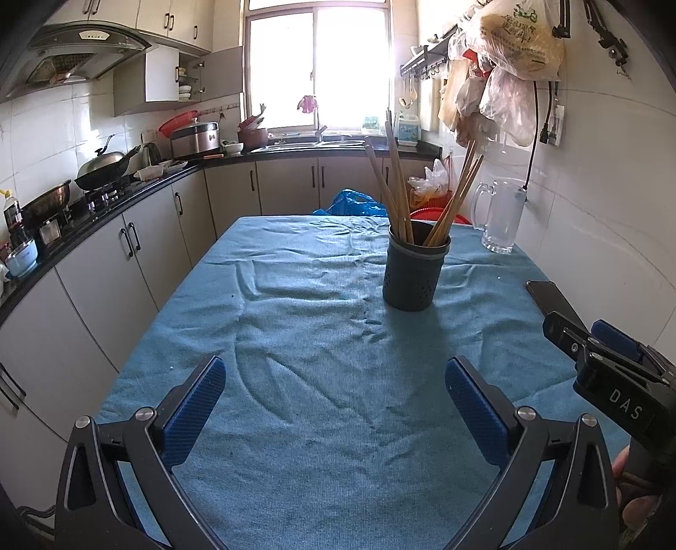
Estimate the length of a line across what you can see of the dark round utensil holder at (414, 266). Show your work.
Physical span ≈ 12.5 cm
Edges: (411, 311), (421, 221)
Span in the image = sqrt((421 - 411)^2 + (311 - 221)^2) = 91 px
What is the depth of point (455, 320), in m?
0.33
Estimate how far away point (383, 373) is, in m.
0.26
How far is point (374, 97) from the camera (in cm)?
161.2
